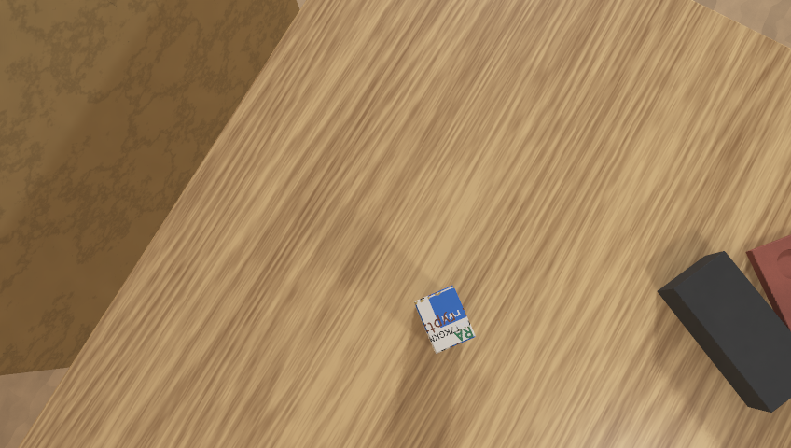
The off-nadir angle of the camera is 10 degrees.
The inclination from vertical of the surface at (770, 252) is 90 degrees.
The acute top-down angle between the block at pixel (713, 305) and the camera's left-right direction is 55 degrees.
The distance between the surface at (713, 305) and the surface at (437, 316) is 0.237 metres.
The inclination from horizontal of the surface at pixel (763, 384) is 0 degrees.
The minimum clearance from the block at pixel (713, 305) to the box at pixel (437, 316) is 0.171 metres.
